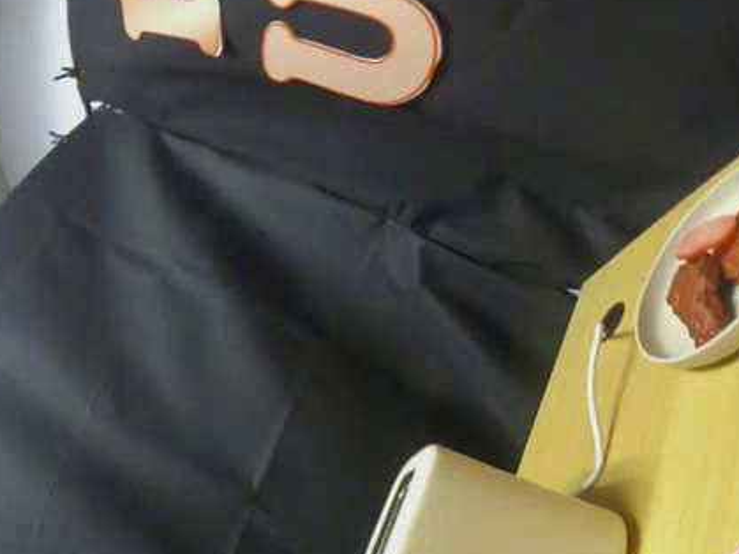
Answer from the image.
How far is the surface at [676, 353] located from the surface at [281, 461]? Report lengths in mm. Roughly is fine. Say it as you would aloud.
Seven hundred sixty-four millimetres
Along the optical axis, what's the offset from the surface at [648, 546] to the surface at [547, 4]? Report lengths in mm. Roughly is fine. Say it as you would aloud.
Three hundred eighteen millimetres
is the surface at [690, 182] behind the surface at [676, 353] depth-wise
Yes
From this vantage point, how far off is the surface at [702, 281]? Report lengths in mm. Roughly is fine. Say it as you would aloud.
Three hundred sixty-nine millimetres
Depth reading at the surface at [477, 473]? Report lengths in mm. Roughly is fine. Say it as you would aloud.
Three hundred fourteen millimetres
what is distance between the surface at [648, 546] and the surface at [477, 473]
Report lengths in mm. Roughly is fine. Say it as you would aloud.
One hundred twenty-six millimetres
